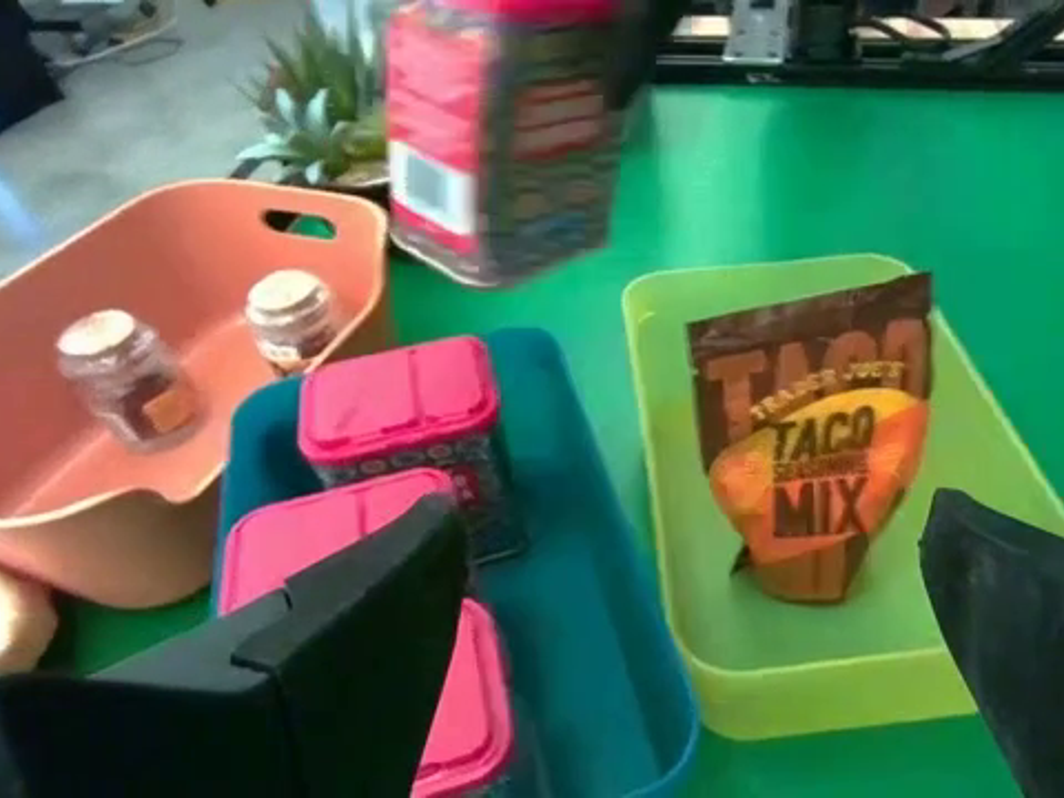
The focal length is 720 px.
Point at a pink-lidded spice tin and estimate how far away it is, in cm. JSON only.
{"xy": [499, 134], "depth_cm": 18.9}
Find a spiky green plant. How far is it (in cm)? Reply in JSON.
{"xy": [322, 91], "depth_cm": 39.5}
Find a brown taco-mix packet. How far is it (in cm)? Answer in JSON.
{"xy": [810, 446], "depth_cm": 22.7}
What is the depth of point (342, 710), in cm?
6.8
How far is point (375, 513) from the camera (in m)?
0.205
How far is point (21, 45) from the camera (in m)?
2.977
